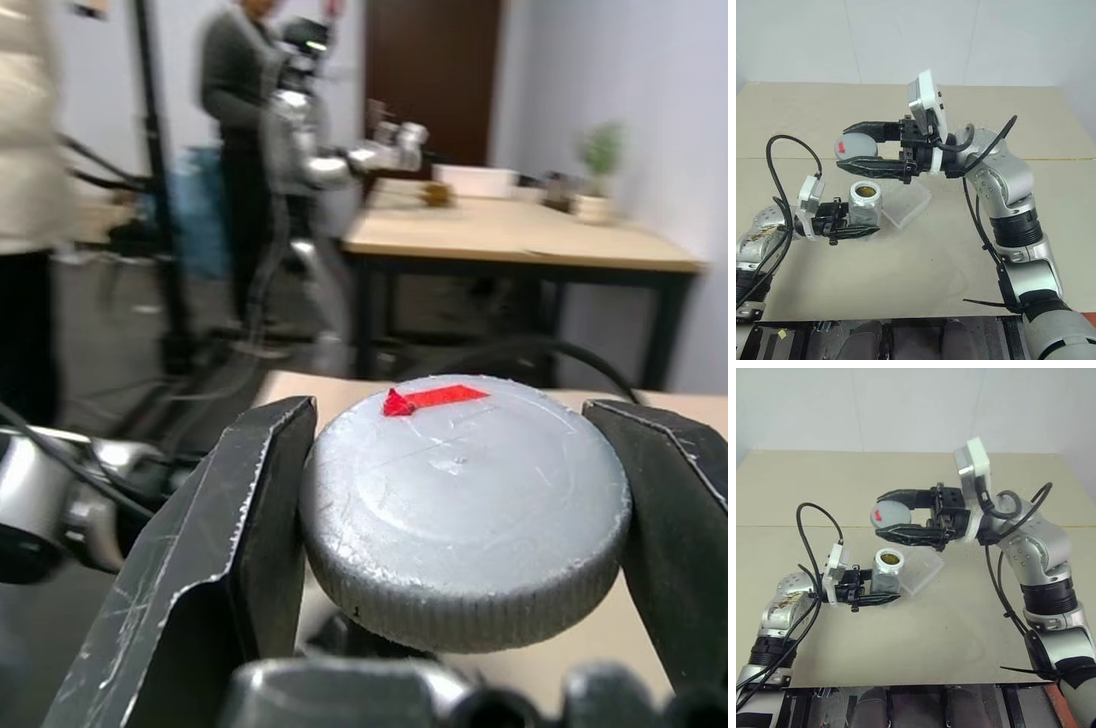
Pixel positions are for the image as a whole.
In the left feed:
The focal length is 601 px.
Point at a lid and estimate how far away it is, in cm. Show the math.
Location: (463, 509)
Endpoints: (300, 514), (626, 514)
Apparent size = 626 − 300 = 326 px
Physical size ≈ 4.4 cm
Depth = focal length × physical size / apparent size = 601 × 4.4 / 326 = 8.1 cm
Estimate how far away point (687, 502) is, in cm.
7.1
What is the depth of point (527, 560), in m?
0.072
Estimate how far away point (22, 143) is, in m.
0.949
